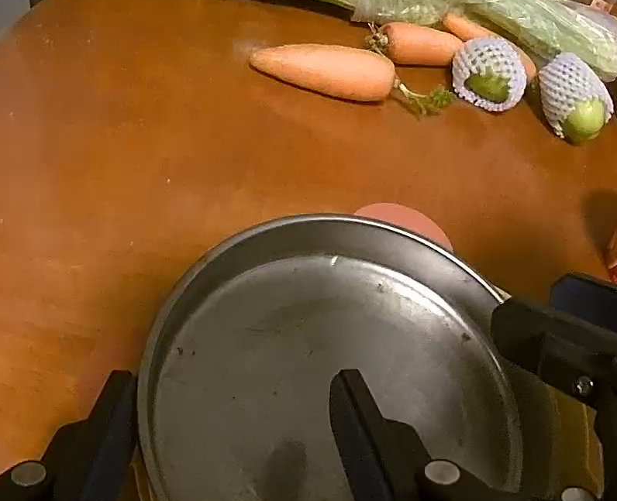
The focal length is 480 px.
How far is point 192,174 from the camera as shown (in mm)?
225

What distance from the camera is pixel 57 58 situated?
26.0 cm

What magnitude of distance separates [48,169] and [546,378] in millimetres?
225

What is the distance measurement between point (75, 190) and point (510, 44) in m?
0.34

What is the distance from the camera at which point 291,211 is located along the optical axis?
0.23 m

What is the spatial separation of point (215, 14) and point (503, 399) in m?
0.32

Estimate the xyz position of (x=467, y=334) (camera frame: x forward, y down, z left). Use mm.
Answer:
(173, 32, -62)

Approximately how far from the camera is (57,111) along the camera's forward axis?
231 millimetres

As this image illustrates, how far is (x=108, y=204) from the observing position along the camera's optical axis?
20.3cm

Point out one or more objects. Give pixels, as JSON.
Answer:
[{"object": "steel plate", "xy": [323, 415]}]

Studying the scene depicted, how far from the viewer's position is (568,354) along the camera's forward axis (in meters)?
0.10

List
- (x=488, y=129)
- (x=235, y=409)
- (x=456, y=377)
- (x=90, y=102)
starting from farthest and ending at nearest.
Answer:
(x=488, y=129), (x=90, y=102), (x=456, y=377), (x=235, y=409)

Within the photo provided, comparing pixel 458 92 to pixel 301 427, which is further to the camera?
pixel 458 92

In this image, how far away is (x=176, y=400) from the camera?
128 millimetres

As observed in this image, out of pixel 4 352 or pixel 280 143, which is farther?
pixel 280 143

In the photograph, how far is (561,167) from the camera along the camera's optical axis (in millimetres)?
319

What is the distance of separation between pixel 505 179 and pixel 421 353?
0.557 ft

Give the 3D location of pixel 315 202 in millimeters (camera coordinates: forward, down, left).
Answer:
(233, -23, -4)
